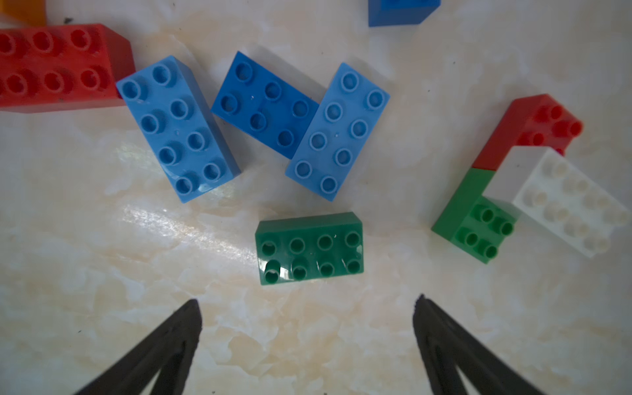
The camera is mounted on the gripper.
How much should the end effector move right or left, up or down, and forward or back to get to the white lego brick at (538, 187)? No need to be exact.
Right: 121 mm, up: 37 mm, forward: 44 mm
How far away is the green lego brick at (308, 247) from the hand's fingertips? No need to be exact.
41 mm
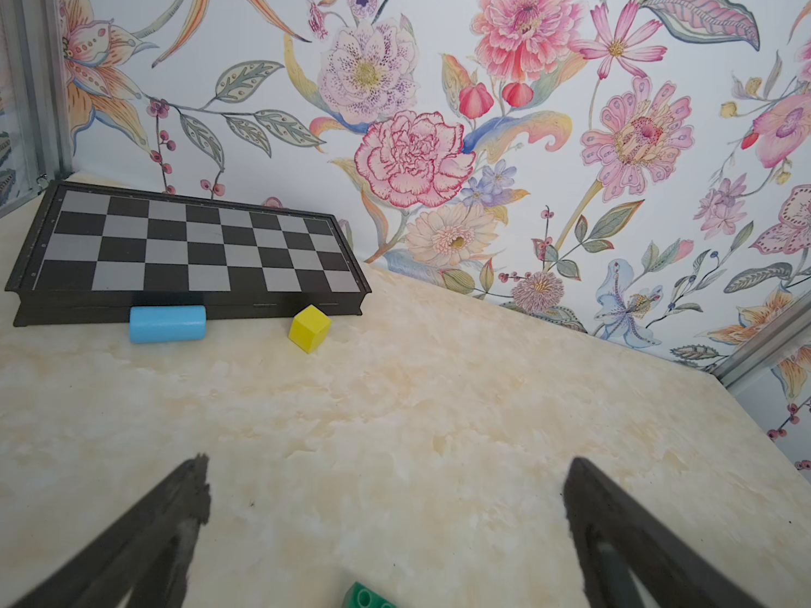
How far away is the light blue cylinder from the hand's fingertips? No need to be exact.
293 mm
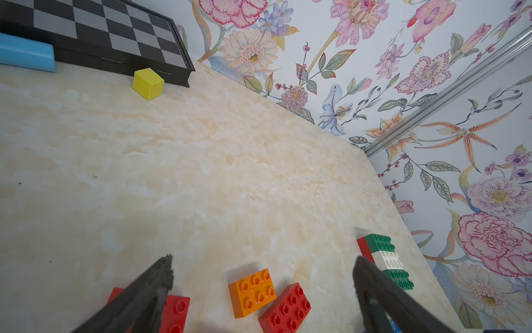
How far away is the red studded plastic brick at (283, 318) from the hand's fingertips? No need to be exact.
166 mm
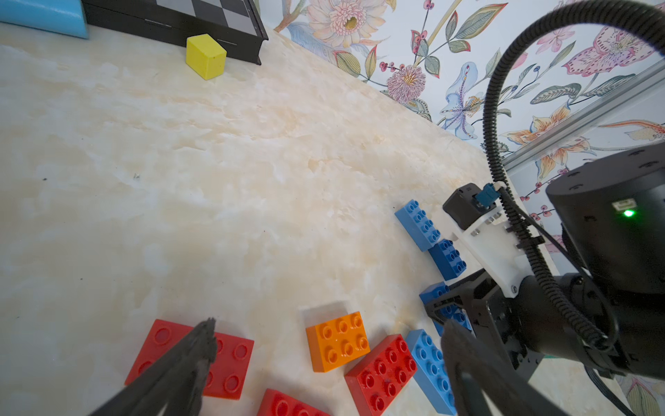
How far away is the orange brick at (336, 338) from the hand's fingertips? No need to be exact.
108 mm
